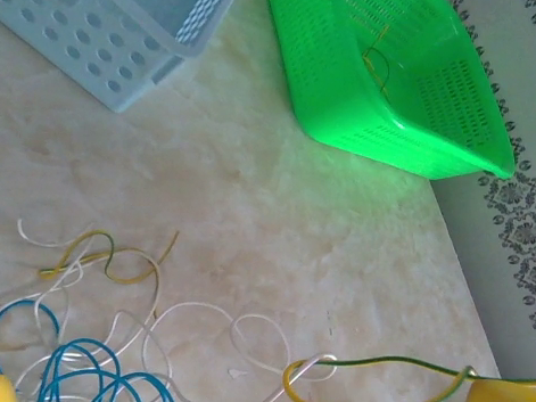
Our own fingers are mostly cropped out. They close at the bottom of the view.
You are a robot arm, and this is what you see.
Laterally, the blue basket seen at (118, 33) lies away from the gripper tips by 0.066 meters left.
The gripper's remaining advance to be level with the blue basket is 0.194 meters.
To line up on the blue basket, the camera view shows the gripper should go up.
